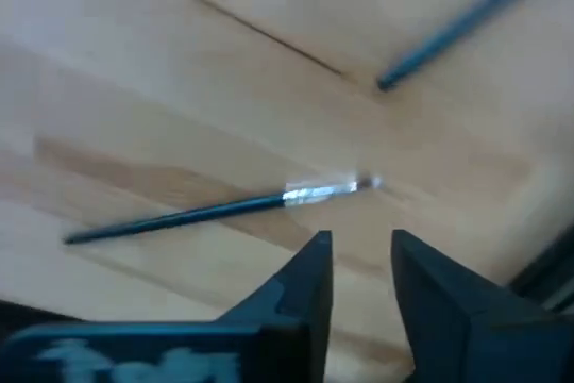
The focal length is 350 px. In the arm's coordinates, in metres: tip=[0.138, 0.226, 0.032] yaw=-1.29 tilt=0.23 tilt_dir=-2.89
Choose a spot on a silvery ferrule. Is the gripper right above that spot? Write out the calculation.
Silvery ferrule: at (320, 192)
Spot straight below the gripper: (360, 170)
Error right in the picture ≈ -0.017 m
Error up in the picture ≈ -0.012 m
Picture right, in the arm's axes = (cos(yaw), sin(yaw)) = (cos(-1.29), sin(-1.29)) = (0.277, -0.961)
Picture up, in the arm's axes = (-sin(yaw), cos(yaw)) = (0.961, 0.277)
Move = error right · picture right + error up · picture up = -0.017 · (0.277, -0.961) + (-0.012) · (0.961, 0.277) = (-0.016, 0.013) m
Target = tip + move = (0.138, 0.226) + (-0.016, 0.013) = (0.122, 0.239) m
Distance to move = √((-0.016)² + 0.013²) = 0.021 m
Lined up (within 0.02 m)? 0.021 ≥ 0.02, so no
